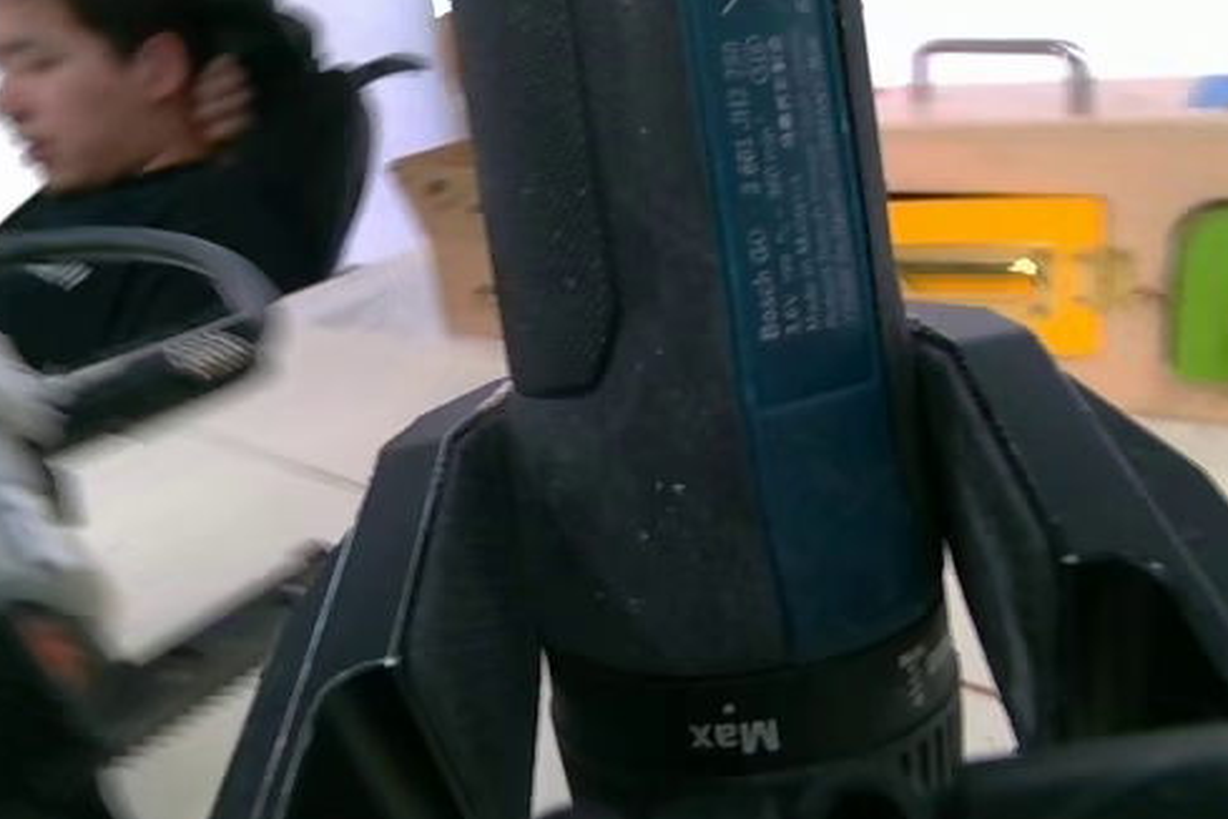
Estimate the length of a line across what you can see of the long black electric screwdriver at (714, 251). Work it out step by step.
Real size: about 3.1 cm
Edges: (499, 281), (885, 229)
Apparent size = sqrt((885 - 499)^2 + (281 - 229)^2) = 389 px
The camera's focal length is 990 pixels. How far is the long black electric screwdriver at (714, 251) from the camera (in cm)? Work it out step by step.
Distance from the camera = focal length * real size / apparent size = 990 * 3.1 / 389 = 7.9 cm
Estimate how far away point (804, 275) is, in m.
0.07
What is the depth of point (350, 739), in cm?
6.1
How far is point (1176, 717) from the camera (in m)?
0.06
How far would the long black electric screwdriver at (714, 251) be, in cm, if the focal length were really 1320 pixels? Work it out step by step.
Distance from the camera = focal length * real size / apparent size = 1320 * 3.1 / 389 = 10.5 cm
